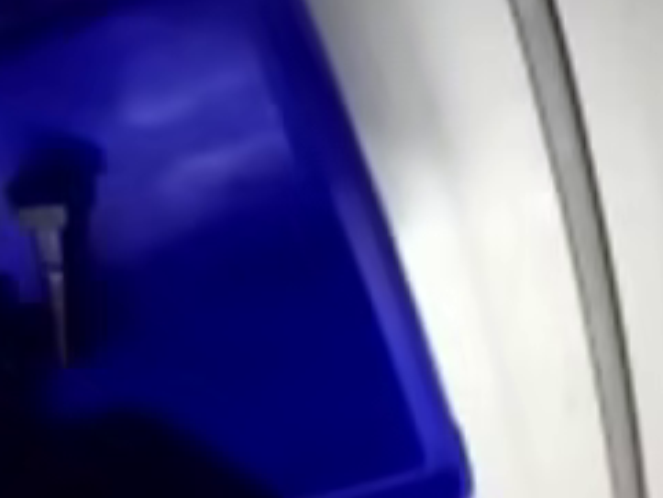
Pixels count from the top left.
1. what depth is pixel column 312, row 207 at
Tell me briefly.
Roughly 225 mm from the viewpoint.
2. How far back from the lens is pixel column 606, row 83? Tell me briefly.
219 mm or so.
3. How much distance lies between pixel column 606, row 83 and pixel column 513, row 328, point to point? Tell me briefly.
62 mm
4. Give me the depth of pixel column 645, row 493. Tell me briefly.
280 mm, roughly.
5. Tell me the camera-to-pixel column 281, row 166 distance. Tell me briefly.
Roughly 220 mm.
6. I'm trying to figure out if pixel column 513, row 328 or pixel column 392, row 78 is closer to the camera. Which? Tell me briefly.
Going with pixel column 392, row 78.
